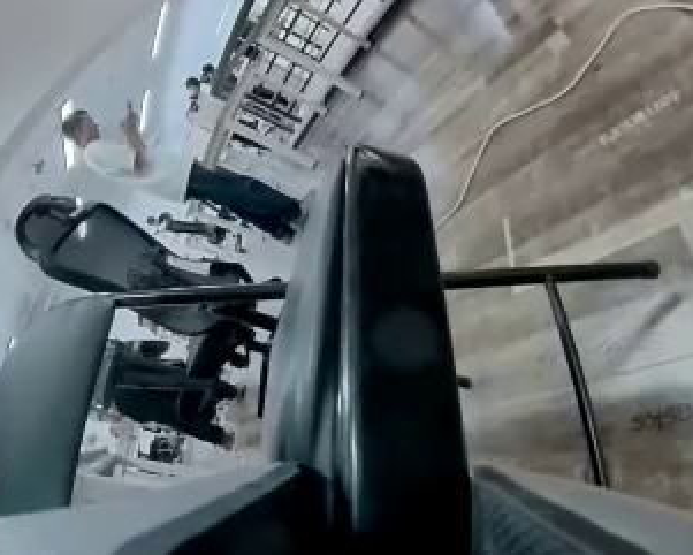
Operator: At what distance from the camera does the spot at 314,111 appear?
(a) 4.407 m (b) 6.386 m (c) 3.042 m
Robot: (c)
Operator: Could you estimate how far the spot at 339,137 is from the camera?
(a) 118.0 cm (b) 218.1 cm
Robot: (b)
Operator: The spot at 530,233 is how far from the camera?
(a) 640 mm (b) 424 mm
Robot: (a)
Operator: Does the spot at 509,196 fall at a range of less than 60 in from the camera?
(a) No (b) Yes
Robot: (b)
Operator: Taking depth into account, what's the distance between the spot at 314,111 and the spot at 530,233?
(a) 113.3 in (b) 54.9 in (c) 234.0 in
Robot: (a)
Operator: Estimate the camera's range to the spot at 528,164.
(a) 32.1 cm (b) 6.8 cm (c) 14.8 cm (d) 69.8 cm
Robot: (d)
